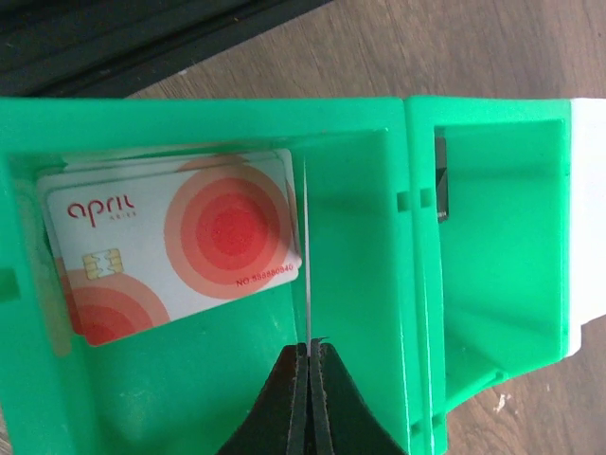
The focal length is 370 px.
In this image, the depth of the surface at (324, 249) is roughly 164 mm.
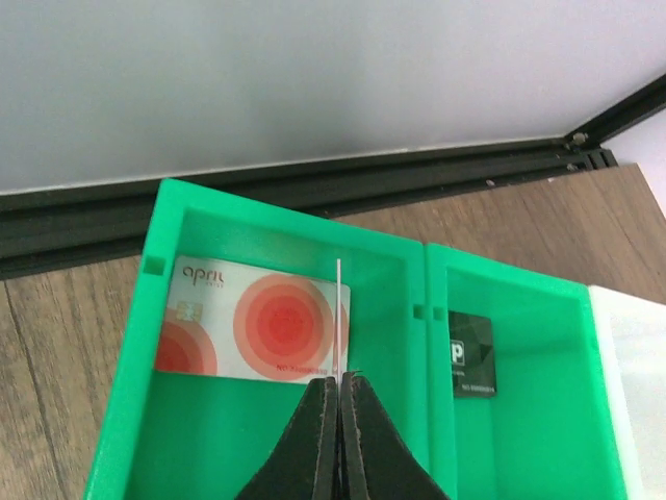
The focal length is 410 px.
In this image, the depth of the surface at (229, 47) is roughly 197 mm.
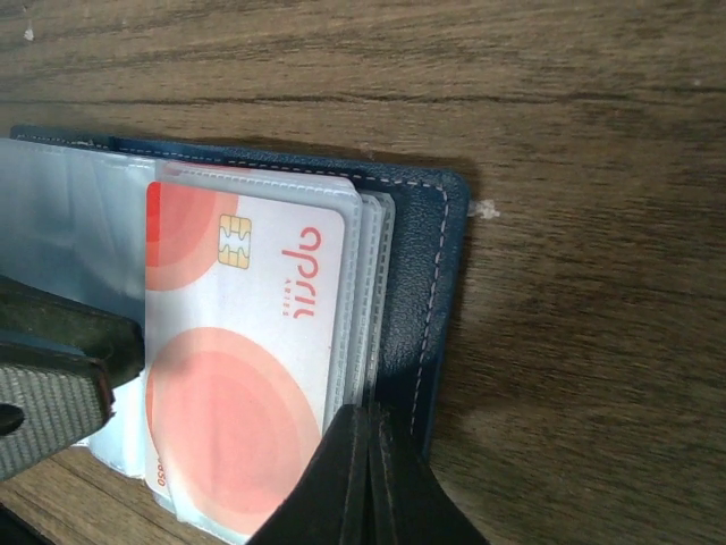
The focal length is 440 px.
In this image, the depth of the surface at (281, 377) is roughly 96 mm.
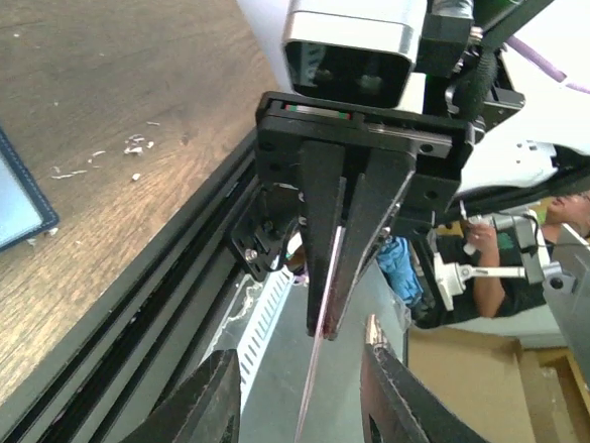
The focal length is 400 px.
In this image, the depth of the surface at (348, 335) is roughly 625 mm.
